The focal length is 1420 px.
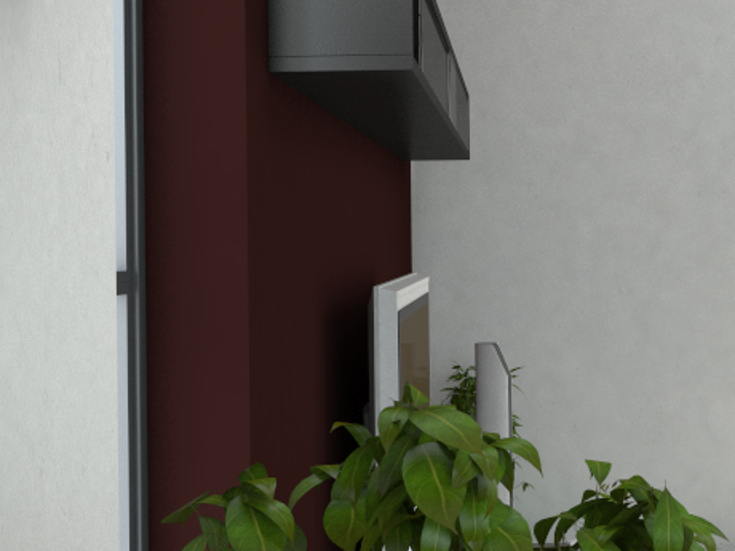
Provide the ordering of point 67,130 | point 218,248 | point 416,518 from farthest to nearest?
1. point 218,248
2. point 67,130
3. point 416,518

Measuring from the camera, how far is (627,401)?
22.6ft

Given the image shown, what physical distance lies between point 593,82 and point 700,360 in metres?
1.46

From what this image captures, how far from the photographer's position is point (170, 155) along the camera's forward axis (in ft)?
9.09

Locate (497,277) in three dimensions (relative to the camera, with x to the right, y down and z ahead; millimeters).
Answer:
(641, 8, 6943)

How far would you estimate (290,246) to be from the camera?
3266 millimetres

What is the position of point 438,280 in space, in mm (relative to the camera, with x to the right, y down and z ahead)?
(352, 23, 6975)

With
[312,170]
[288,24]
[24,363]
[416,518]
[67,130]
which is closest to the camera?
[416,518]

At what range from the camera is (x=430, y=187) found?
696cm

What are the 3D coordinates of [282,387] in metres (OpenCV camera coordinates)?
(-0.19, 0.24, 3.14)

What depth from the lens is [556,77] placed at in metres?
6.88

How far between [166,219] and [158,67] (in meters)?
0.29

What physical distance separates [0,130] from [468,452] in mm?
656

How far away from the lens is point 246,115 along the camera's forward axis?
2.76 m

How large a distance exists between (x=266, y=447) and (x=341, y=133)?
1504mm

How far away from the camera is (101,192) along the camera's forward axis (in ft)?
5.91

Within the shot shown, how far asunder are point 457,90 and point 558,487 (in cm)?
245

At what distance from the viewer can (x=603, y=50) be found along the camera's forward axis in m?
6.86

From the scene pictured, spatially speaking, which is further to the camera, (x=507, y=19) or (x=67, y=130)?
(x=507, y=19)

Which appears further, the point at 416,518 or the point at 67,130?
the point at 67,130

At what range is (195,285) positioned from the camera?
109 inches

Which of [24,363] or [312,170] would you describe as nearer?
[24,363]

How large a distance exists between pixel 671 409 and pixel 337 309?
322 cm
